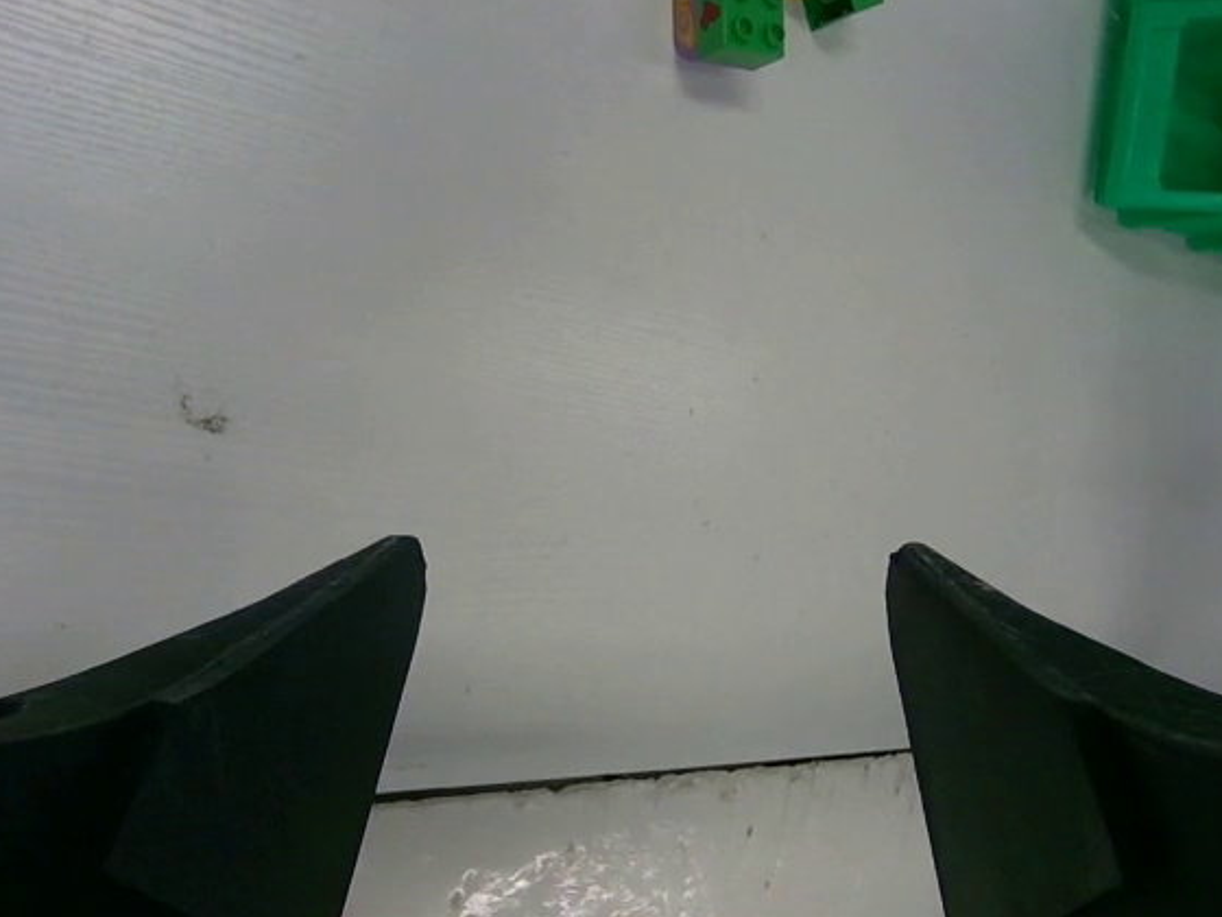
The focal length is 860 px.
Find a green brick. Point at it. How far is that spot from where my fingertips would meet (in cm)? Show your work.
Where the fingertips would meet: at (649, 557), depth ~ 14.9 cm
Green brick: at (745, 38), depth ~ 33.7 cm
Forward = object depth - fingertip depth = 33.7 - 14.9 = 18.8 cm
Right of the fingertips ~ 3.1 cm
Down from the fingertips ~ -18.4 cm
Total distance = sqrt(forward**2 + right**2 + down**2) = sqrt(18.8**2 + 3.1**2 + (-18.4)**2) = 26.5 cm
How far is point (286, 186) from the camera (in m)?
0.29
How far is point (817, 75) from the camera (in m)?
0.41
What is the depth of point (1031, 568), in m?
0.55
